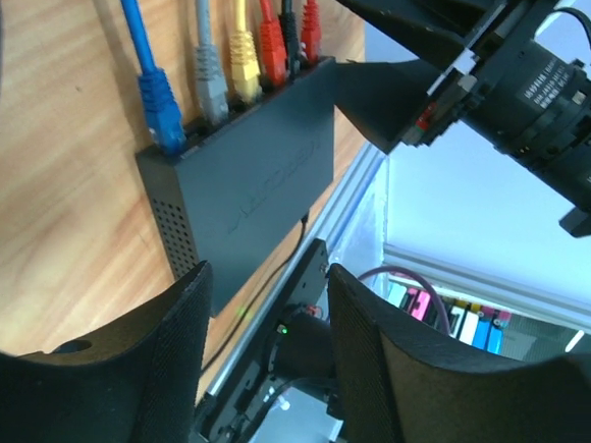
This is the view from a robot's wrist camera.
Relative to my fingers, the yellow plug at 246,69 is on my left.
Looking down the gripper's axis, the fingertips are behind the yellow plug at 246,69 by 11 cm.
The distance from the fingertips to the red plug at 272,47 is 13 cm.
